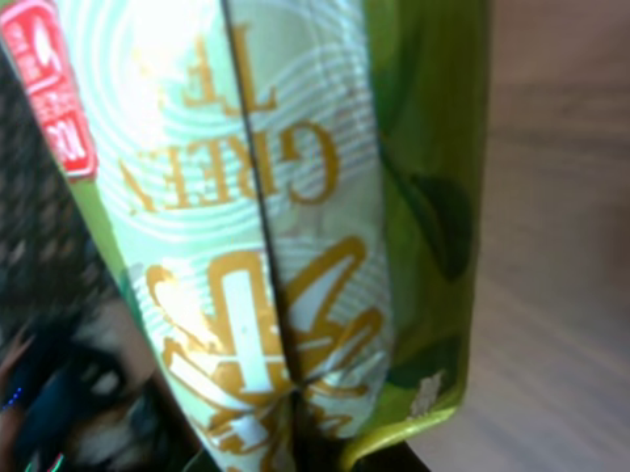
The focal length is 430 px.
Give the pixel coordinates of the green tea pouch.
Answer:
(271,236)

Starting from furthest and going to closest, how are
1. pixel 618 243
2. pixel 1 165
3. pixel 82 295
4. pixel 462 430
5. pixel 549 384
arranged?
pixel 82 295
pixel 1 165
pixel 462 430
pixel 549 384
pixel 618 243

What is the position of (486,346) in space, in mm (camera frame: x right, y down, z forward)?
(97, 63, 244)

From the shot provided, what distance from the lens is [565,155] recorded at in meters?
0.210

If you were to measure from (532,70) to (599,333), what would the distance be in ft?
0.442

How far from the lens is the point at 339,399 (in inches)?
2.46

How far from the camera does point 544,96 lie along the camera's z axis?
0.216 meters

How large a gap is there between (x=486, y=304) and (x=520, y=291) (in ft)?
0.069

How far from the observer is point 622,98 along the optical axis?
0.192m

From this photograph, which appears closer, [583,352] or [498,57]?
[583,352]

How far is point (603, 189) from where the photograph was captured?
0.199 metres

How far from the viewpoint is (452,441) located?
261mm

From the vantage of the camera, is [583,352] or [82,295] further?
[82,295]

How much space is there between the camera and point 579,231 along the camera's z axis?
0.207 meters

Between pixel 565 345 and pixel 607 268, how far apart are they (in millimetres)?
44

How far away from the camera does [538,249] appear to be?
0.725ft

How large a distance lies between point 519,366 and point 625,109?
136mm

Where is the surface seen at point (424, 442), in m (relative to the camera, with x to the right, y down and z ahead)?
(0.071, 0.134, 0.276)
